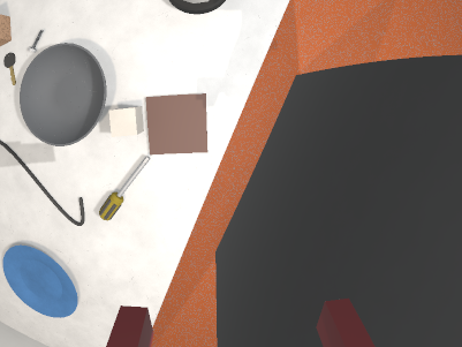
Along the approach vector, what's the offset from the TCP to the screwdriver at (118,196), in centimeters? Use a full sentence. The along-axis distance from the fingertips to the screwdriver at (118,196) works out to 28.9 cm.
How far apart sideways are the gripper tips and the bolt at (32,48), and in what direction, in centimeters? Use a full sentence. Measured left/right from the fingertips, the bolt at (32,48) sits 28.3 cm left.
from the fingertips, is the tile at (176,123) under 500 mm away Yes.
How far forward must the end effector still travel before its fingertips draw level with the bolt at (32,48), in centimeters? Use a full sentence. The approach-axis offset between the TCP and the bolt at (32,48) is 29.6 cm.
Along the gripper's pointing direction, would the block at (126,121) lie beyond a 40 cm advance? No.
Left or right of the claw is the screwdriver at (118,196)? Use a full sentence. Compared with the jaws, the screwdriver at (118,196) is off to the left.
